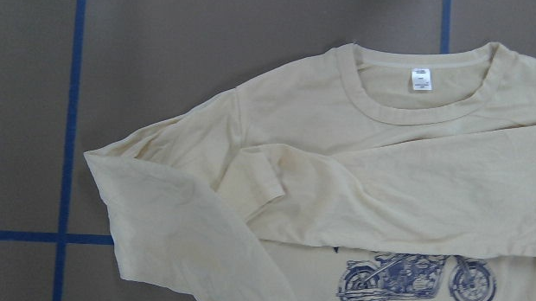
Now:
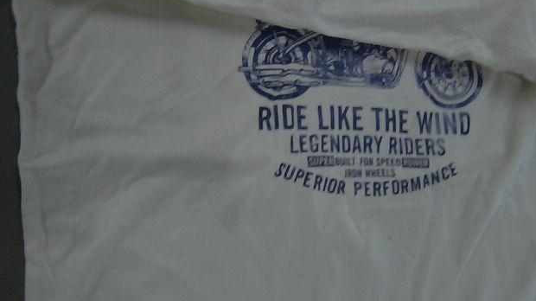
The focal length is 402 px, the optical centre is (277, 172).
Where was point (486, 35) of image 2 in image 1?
[498, 259]
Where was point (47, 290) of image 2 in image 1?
out of view
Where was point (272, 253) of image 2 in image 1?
out of view
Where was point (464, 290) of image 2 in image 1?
out of view
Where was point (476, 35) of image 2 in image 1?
[491, 261]
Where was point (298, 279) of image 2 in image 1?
out of view
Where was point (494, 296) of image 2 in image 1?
out of view
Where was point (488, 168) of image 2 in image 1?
out of view
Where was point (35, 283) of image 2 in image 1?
out of view
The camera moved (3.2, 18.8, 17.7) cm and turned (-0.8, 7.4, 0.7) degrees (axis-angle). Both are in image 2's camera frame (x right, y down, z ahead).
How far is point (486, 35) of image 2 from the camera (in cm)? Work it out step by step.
Same point in image 1: (498, 259)
Lens distortion: small
Without the rotation = (498, 259) rotated by (0.8, -7.4, -0.7) degrees = (435, 246)
Shift in y = 246 - 35 = 211 px
Pixels from centre = 246 - 172 = 74 px
Depth = (focal length * move down - pixels from centre * move ahead) / shift = (402 * 18.8 - 74 * 17.7) / 211 = (7557.6 - 1309.8) / 211 = 6247.8 / 211 = 29.6 cm
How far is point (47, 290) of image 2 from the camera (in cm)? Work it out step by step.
Same point in image 1: out of view, so can't triangulate
Depth ≈ 23.2 cm
